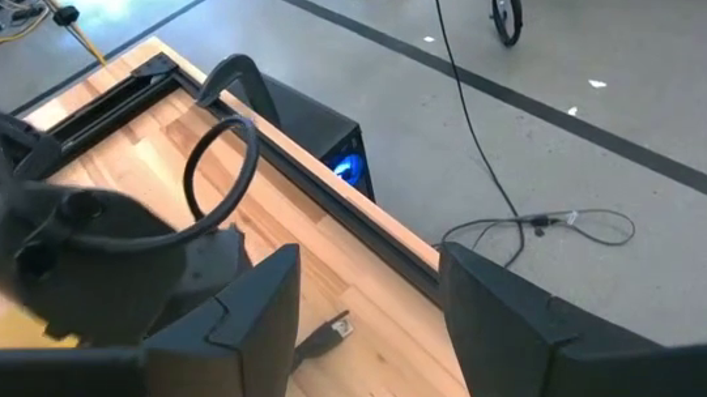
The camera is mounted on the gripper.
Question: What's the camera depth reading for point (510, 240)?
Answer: 1302 mm

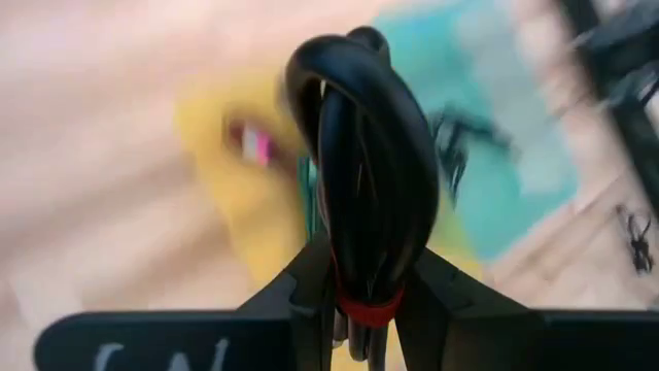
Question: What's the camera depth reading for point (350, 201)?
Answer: 66 mm

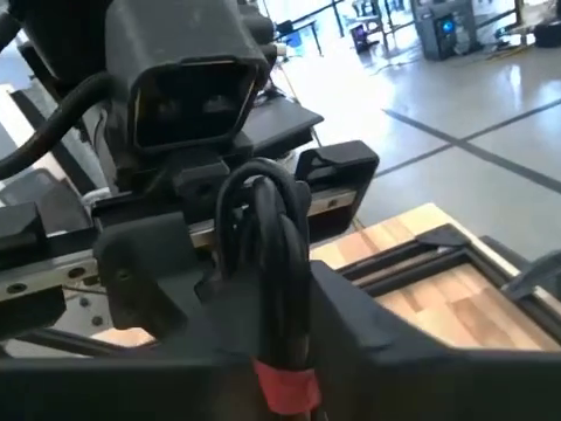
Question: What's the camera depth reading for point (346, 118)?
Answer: 4277 mm

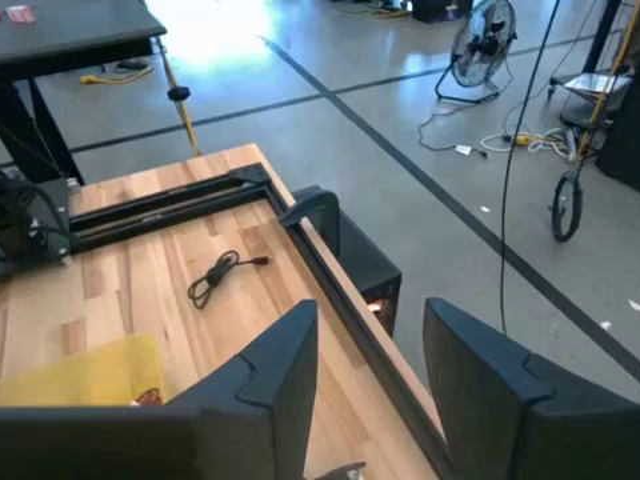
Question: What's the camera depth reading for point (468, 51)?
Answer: 2875 mm

